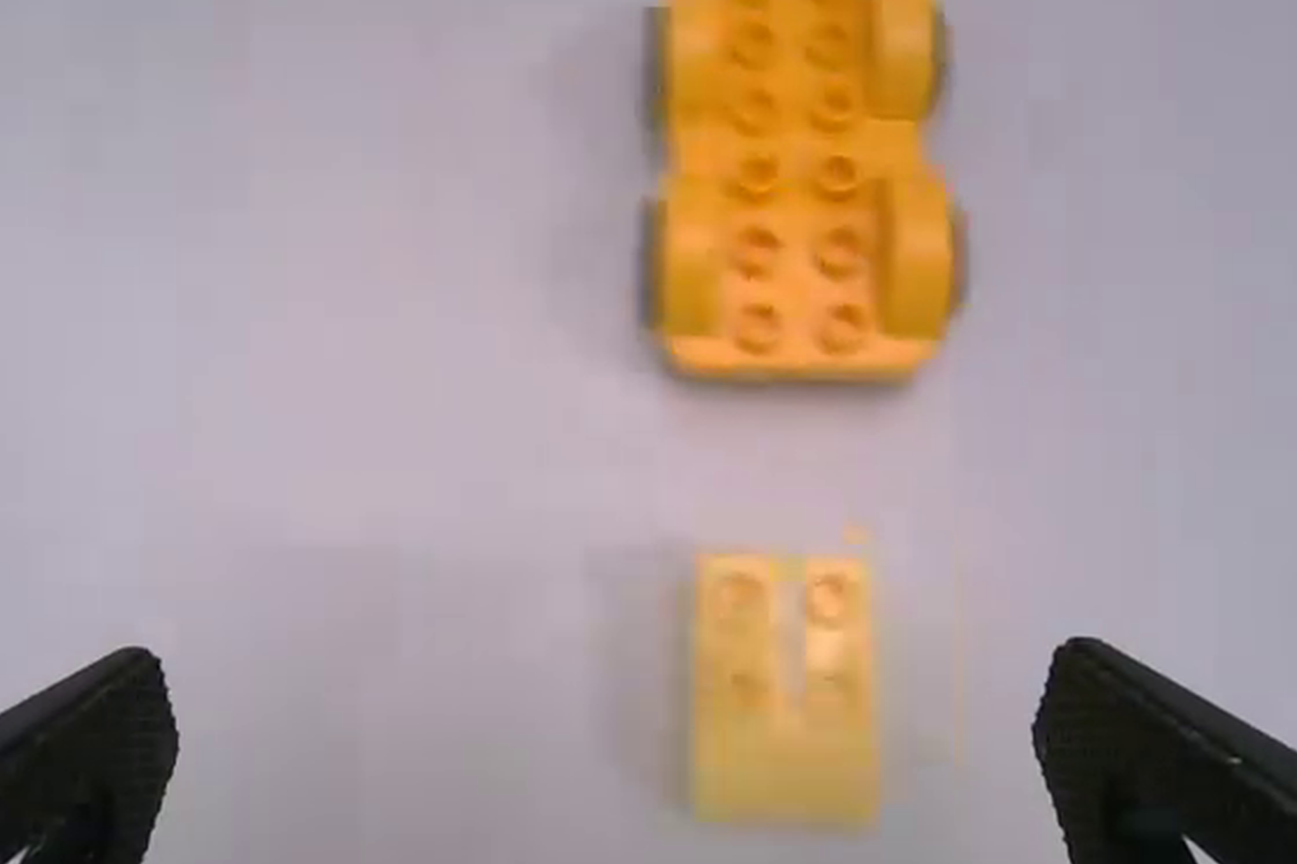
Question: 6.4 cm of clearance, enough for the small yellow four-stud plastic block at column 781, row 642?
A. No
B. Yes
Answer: B.

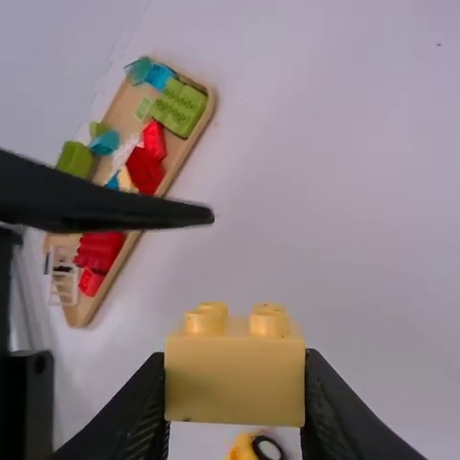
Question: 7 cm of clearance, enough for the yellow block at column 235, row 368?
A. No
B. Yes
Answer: B.

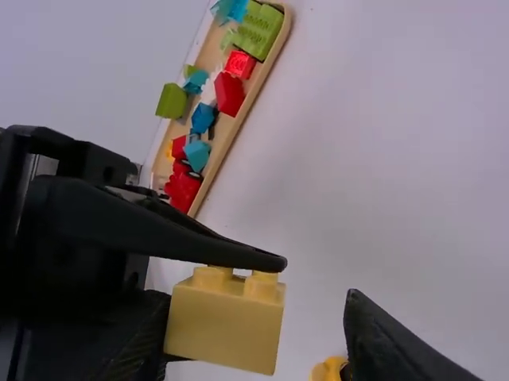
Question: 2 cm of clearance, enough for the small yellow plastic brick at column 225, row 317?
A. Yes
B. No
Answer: B.

